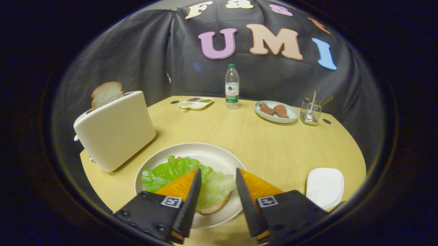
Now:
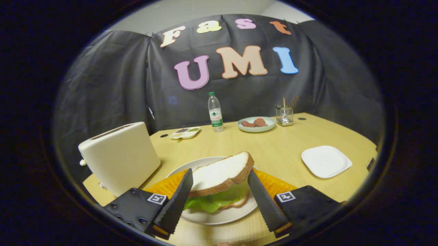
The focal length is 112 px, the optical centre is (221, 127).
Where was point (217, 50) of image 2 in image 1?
[247, 25]
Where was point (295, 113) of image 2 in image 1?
[323, 112]
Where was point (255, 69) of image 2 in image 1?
[289, 52]
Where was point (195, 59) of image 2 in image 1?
[221, 31]
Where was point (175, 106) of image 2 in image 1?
[194, 74]
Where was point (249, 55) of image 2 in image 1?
[284, 37]
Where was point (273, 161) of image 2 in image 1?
[275, 166]
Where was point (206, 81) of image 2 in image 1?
[230, 52]
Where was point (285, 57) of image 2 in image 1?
[324, 50]
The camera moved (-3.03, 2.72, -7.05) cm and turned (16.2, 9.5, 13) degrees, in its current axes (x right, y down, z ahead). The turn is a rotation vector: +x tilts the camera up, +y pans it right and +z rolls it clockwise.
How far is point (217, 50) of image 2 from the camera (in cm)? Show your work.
In image 1: (247, 25)
Lens distortion: too large to triangulate
Depth by eye ~ 70.5 cm
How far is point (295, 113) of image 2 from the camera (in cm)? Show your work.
In image 1: (323, 112)
Lens distortion: too large to triangulate
Depth by eye ~ 78.3 cm
